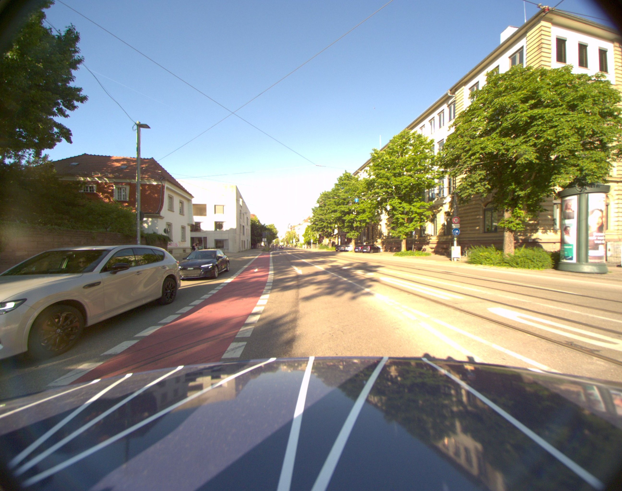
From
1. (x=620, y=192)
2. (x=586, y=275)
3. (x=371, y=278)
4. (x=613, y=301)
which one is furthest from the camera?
(x=620, y=192)

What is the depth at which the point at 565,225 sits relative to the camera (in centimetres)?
1156

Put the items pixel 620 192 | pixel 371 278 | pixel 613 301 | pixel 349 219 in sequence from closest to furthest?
pixel 613 301 < pixel 371 278 < pixel 620 192 < pixel 349 219

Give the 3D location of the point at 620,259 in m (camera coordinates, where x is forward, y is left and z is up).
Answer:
(12.71, -17.97, -0.68)

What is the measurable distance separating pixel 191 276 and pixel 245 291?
3145 millimetres

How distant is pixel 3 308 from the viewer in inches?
110

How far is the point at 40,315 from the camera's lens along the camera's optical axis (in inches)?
119

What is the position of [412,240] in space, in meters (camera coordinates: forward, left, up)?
(33.33, -15.25, 1.21)

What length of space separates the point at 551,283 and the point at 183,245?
31.6 meters

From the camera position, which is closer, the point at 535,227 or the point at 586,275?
the point at 586,275

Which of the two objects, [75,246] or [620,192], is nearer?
[75,246]

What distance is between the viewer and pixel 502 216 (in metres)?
14.6

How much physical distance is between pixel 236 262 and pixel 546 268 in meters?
22.4

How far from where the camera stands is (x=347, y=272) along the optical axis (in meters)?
12.7

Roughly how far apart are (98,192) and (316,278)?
76.7ft

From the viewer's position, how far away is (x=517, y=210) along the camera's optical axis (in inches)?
562

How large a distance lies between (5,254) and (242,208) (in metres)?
46.3

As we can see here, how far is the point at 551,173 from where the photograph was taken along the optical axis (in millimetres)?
11332

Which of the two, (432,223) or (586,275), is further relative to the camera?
(432,223)

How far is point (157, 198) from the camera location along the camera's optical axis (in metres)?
21.2

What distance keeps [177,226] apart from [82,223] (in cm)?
1339

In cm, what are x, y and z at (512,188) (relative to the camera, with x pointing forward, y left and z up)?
(1365, -1255, 372)

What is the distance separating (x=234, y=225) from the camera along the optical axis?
44111mm
